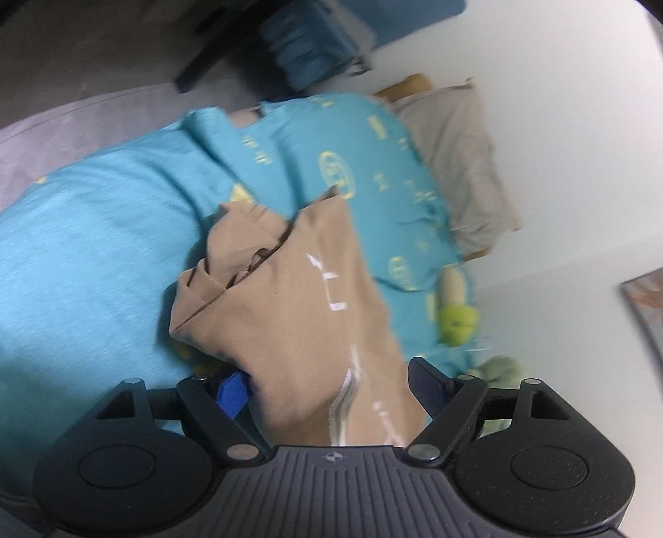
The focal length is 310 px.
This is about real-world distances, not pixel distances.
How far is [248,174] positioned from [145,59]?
0.81 m

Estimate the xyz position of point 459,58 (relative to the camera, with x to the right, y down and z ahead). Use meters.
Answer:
(0.514, -0.945, 0.930)

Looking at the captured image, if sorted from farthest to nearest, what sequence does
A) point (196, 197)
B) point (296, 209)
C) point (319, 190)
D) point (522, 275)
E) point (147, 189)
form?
point (522, 275) → point (319, 190) → point (296, 209) → point (196, 197) → point (147, 189)

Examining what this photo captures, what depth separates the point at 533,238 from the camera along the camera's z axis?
1.28m

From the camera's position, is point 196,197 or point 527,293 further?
point 527,293

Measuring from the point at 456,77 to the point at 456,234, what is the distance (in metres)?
0.68

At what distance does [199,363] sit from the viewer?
0.18m

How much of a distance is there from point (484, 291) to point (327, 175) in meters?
1.40

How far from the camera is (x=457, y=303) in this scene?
0.69m

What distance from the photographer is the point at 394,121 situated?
79.2 cm

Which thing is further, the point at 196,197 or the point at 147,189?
the point at 196,197

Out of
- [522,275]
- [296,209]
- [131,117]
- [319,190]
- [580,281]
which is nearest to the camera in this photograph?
[296,209]

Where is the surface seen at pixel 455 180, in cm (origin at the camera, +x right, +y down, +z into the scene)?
(44.9, -39.9, 103.7)

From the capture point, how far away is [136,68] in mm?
554

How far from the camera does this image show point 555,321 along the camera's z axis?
3.582 ft

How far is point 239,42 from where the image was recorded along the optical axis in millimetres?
592

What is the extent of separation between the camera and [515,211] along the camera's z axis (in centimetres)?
122.8

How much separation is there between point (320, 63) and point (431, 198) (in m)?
0.57

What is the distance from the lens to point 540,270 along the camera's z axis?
1.36 metres

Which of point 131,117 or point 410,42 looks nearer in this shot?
point 131,117

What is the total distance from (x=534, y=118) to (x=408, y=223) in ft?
3.13

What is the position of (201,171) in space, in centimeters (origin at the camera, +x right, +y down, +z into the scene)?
(-10.5, -9.2, 21.4)

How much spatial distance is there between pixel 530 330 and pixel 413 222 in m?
0.88
